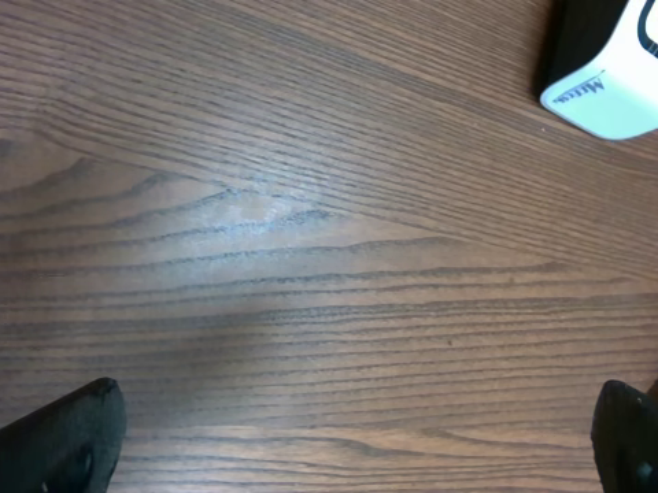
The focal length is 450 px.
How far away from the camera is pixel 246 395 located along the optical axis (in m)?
0.234

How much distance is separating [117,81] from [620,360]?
15.23 inches

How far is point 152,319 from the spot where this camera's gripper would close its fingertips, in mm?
151

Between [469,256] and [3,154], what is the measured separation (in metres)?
0.249

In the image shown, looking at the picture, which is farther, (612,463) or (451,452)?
(451,452)

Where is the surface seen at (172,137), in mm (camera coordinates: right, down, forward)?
(-76, -53, 219)

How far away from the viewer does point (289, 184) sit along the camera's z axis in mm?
240

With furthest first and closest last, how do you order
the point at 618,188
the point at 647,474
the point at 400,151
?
the point at 618,188
the point at 400,151
the point at 647,474

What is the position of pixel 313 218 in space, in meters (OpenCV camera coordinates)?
(-0.008, -0.015, 0.245)

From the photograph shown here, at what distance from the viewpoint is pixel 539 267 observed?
0.303 metres

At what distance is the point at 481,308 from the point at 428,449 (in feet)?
0.312

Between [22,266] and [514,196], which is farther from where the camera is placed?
[514,196]

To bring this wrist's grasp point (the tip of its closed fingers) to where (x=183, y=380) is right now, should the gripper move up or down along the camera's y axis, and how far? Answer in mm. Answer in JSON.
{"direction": "down", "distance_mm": 32}

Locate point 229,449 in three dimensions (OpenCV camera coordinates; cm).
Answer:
(-5.1, 10.5, 23.1)

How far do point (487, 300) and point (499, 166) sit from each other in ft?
0.293

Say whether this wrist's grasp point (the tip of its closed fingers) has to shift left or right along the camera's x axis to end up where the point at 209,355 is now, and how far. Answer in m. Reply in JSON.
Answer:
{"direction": "left", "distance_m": 0.064}

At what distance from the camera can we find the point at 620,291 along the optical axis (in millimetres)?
334

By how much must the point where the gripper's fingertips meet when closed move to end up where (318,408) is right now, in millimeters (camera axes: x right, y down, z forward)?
(-10, 56, 153)

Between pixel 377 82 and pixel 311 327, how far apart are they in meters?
0.146

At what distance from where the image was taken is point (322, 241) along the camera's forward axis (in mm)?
248

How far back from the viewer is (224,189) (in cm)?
22.8

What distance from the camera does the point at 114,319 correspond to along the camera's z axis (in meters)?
0.212

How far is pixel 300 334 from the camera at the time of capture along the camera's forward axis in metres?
0.244

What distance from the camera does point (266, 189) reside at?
9.29 inches

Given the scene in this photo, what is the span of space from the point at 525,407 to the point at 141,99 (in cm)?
30.2

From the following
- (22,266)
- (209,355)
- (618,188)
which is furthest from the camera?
(618,188)

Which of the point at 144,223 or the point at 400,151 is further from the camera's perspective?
the point at 400,151
